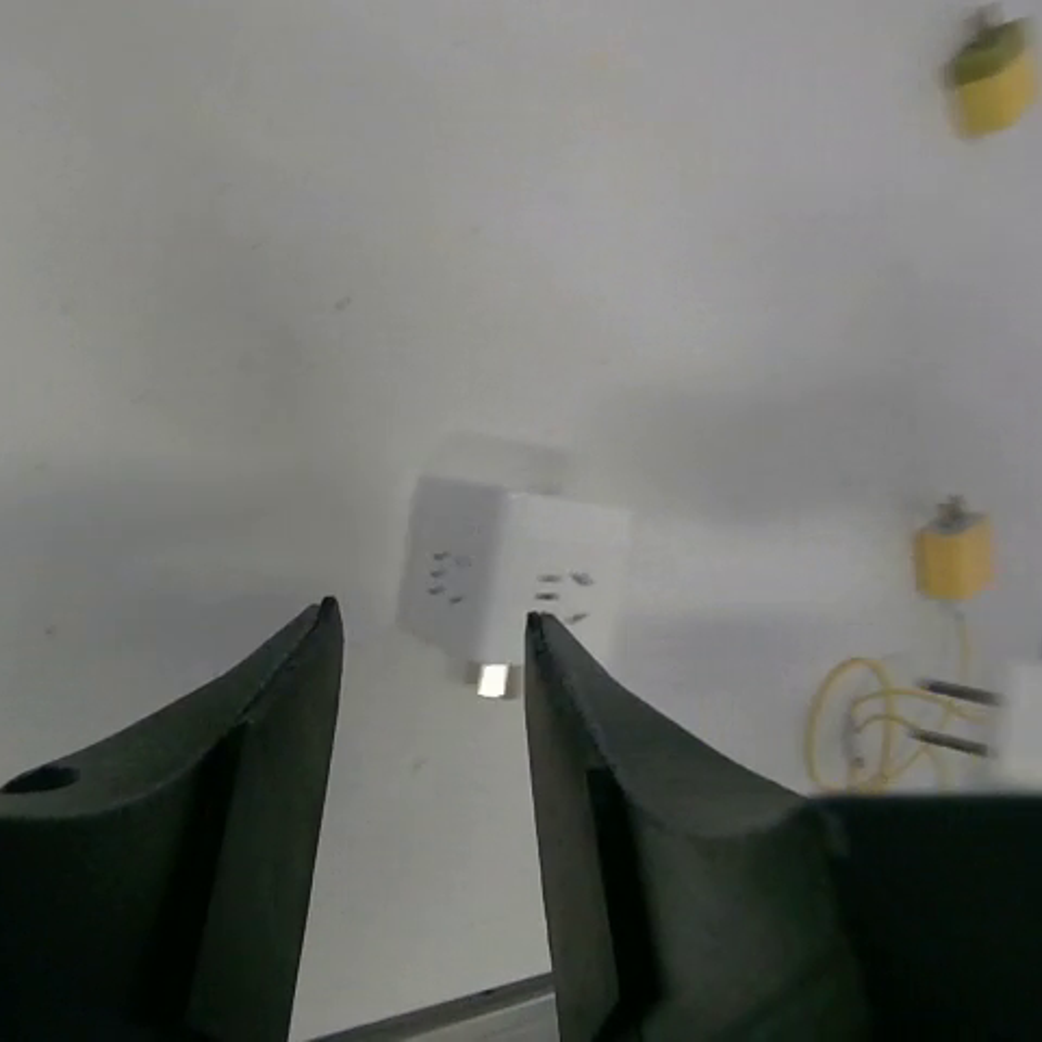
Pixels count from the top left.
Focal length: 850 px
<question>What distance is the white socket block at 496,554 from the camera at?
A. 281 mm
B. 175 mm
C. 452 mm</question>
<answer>A</answer>
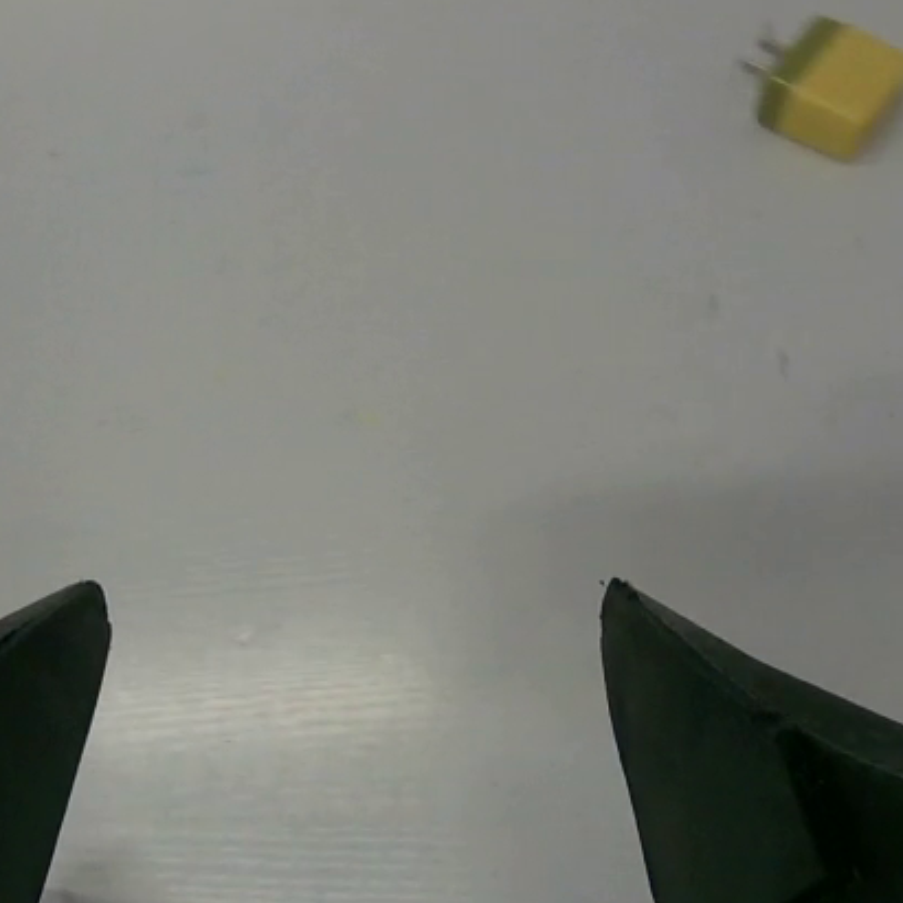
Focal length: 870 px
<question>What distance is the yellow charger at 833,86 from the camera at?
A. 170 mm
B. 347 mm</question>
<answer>B</answer>
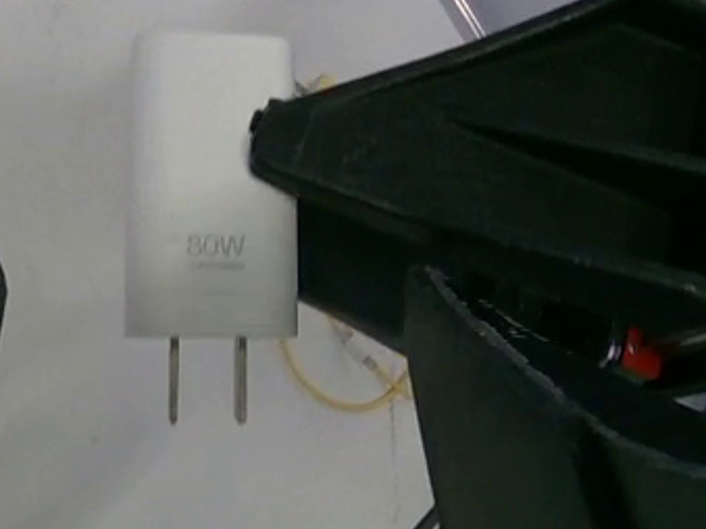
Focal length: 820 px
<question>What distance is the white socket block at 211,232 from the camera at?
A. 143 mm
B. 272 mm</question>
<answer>A</answer>
